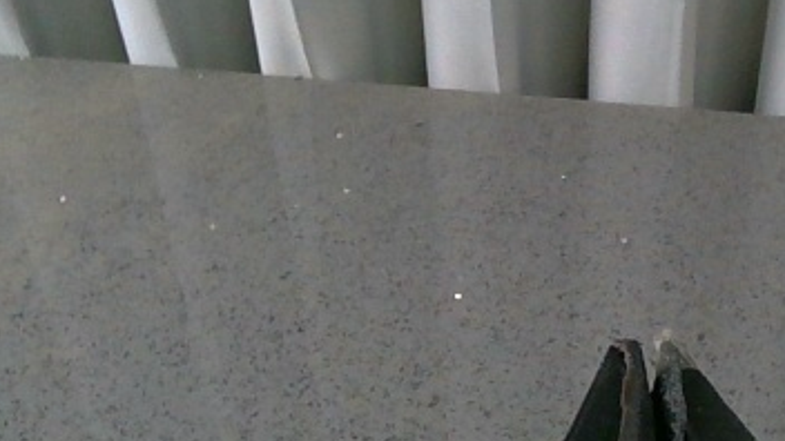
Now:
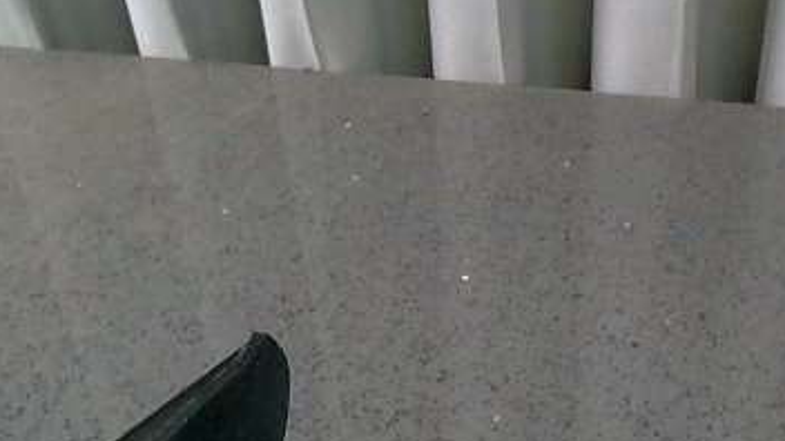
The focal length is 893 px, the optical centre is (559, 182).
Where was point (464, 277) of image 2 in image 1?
[457, 295]
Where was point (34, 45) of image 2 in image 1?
[20, 51]
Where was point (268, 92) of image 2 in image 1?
[258, 101]
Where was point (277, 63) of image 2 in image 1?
[268, 69]
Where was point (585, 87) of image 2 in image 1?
[582, 94]
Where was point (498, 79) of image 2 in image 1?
[493, 86]
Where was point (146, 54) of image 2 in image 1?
[134, 60]
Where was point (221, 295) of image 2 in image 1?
[207, 314]
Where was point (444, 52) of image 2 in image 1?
[439, 58]
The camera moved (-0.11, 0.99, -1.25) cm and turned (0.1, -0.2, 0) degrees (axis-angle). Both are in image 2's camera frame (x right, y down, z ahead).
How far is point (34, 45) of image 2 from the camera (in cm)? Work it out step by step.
Match in image 1: (20, 51)
Lens distortion: small
Corrected for the turn = (20, 51) rotated by (-0.1, 0.2, 0) degrees = (24, 53)
Disparity in x = 24 - 34 = -10 px
Pixels from centre = 24 - 559 = -535 px
Depth = (focal length · move right - pixels from centre · move ahead) / disparity = (893 · (-0.11) - (-535) · (-1.25)) / (-10) = (-98.23 - 668.75) / (-10) = -766.98 / (-10) = 76.7 cm
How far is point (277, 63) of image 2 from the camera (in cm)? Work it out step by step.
Match in image 1: (268, 69)
Lens distortion: small
Corrected for the turn = (268, 69) rotated by (-0.1, 0.2, 0) degrees = (272, 71)
Disparity in y = 71 - 63 = 8 px, too small to triangulate
Estimated depth ≈ 72.7 cm
